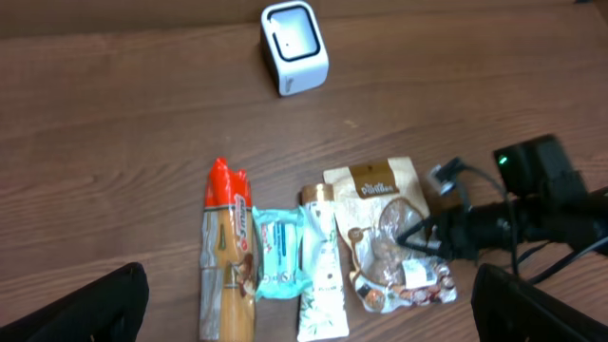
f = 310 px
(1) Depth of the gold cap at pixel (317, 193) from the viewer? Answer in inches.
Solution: The depth is 17.5 inches.
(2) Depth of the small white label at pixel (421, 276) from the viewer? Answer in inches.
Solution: The depth is 18.8 inches.
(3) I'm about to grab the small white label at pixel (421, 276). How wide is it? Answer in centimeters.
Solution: It's about 4.6 centimeters across.
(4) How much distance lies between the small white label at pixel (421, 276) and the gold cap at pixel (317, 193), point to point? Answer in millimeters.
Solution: Roughly 211 millimeters in a straight line.
